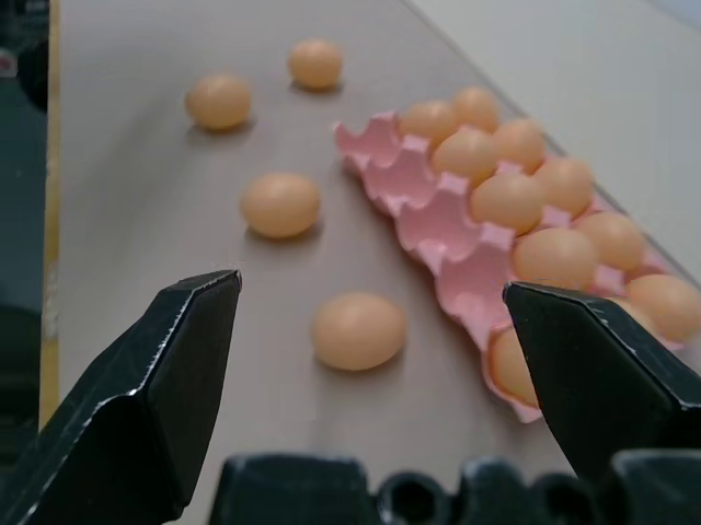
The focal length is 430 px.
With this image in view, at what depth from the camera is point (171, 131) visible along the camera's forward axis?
0.323 m

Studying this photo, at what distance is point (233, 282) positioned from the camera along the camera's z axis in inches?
3.85

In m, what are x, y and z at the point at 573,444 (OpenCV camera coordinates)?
(0.040, 0.033, 0.076)

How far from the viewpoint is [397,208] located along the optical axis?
0.837 feet

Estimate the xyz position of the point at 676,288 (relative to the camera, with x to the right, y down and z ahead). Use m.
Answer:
(0.166, 0.014, 0.215)

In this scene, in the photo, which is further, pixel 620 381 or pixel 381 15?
pixel 381 15

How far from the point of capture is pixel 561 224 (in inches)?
10.01

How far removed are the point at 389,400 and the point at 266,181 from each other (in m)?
0.140

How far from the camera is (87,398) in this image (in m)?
0.055

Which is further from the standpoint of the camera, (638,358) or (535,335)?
(535,335)

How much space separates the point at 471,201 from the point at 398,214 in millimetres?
49

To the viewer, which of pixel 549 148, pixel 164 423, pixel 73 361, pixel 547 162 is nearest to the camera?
pixel 164 423

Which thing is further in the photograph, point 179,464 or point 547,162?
point 547,162

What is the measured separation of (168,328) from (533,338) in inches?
2.81

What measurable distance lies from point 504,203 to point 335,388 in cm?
13.9

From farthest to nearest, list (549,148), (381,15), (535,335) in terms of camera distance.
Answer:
(381,15), (549,148), (535,335)

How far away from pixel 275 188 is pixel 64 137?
179mm

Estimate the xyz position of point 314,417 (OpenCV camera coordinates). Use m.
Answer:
(-0.014, 0.072, 0.197)

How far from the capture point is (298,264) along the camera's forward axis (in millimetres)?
253

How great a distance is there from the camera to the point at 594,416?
2.76 inches

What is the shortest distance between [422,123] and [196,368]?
266 millimetres

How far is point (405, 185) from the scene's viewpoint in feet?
0.949

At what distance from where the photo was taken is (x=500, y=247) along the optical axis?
0.768 ft
